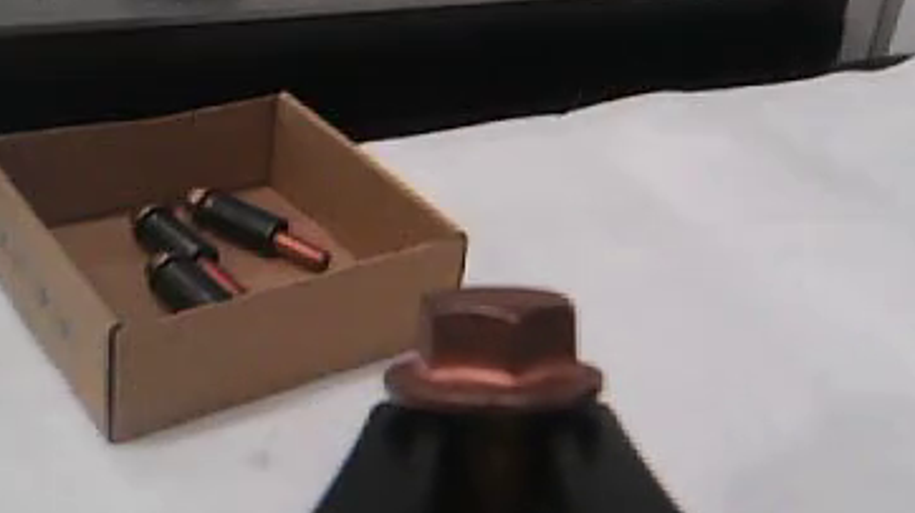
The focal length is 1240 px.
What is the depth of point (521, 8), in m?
0.746
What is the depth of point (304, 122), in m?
0.558
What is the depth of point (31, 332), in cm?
46.4
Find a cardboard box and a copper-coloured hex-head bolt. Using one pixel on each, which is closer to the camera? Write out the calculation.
Cardboard box: at (56, 195), depth ≈ 51.8 cm
Copper-coloured hex-head bolt: at (494, 344), depth ≈ 10.9 cm
Depths: 10.9 < 51.8
Closer: copper-coloured hex-head bolt
